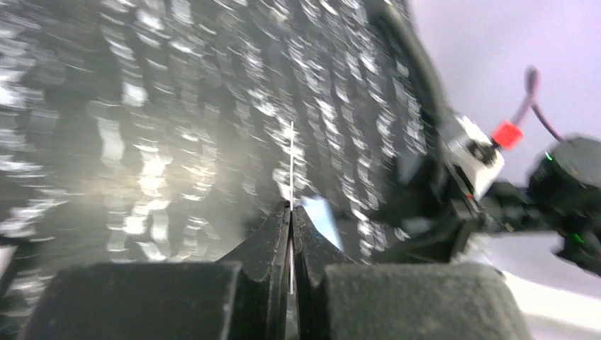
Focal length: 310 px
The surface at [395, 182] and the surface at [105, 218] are 51.4 centimeters apart.
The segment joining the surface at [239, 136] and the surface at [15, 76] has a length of 25.3 centimeters.
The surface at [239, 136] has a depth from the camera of 45.2 centimeters.
